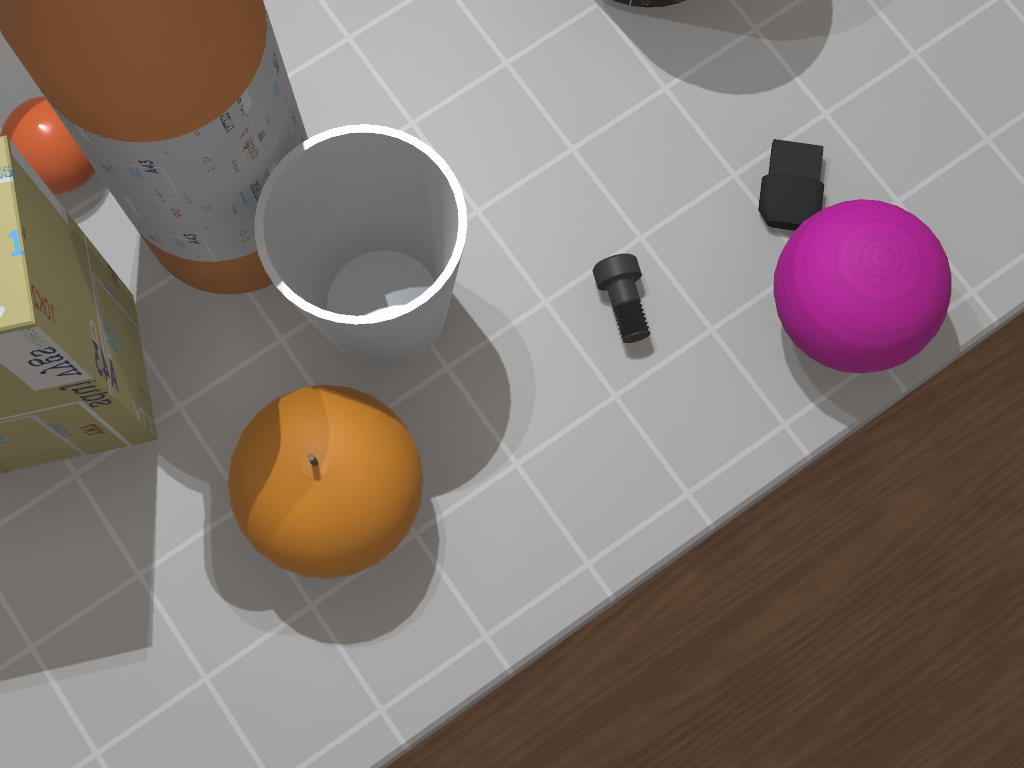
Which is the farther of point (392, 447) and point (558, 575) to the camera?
point (558, 575)

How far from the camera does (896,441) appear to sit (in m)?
1.33

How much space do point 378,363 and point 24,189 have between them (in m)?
0.17

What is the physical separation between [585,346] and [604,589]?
0.10 m

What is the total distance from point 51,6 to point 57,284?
10.3 cm

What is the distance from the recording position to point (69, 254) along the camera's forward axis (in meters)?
0.50

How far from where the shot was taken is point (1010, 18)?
2.084 ft

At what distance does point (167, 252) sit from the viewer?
1.856 ft

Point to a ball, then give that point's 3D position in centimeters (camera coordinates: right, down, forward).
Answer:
(862, 286), at (12.7, -3.5, 53.6)

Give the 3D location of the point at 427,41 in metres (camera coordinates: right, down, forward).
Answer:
(-0.036, -0.147, 0.632)

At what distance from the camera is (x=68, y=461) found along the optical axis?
58.6 cm

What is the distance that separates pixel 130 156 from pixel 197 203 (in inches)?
1.68

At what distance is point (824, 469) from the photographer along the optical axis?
52.25 inches

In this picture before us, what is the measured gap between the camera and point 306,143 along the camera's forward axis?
51.8 cm

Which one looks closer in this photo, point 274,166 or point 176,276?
point 274,166

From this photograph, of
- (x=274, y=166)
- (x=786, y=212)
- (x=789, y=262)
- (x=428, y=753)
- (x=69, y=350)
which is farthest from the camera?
(x=428, y=753)

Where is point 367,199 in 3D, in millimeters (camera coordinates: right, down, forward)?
(-55, -70, 564)

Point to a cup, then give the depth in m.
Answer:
(365, 239), 0.593 m

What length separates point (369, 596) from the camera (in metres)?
0.57
